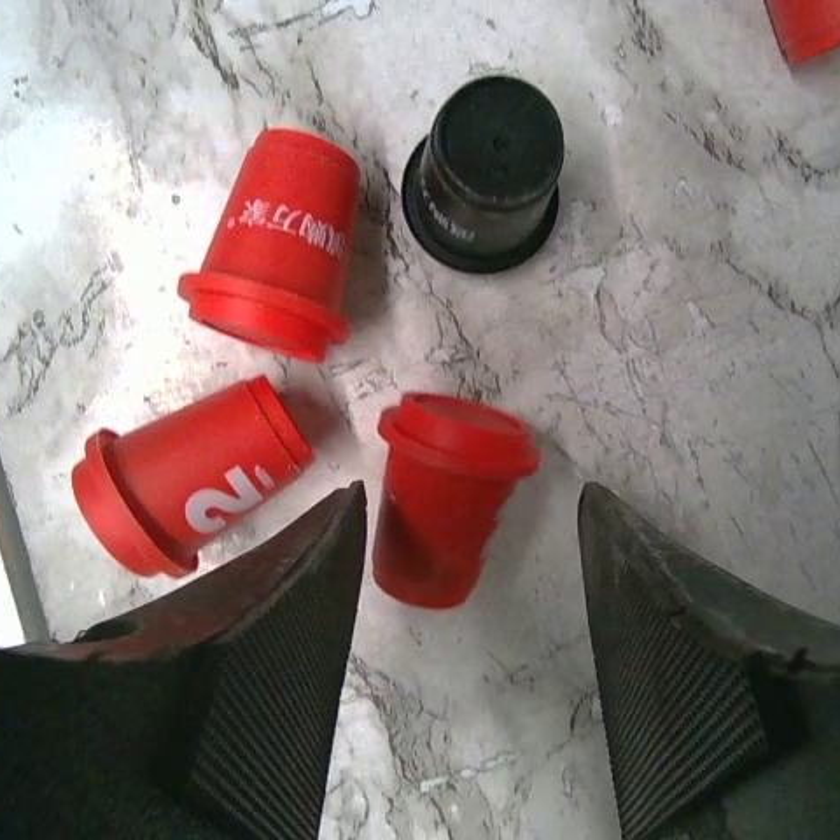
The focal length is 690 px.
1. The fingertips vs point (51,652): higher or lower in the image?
higher
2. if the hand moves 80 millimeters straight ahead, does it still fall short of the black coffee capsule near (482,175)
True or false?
false
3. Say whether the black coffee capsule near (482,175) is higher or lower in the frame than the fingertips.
higher
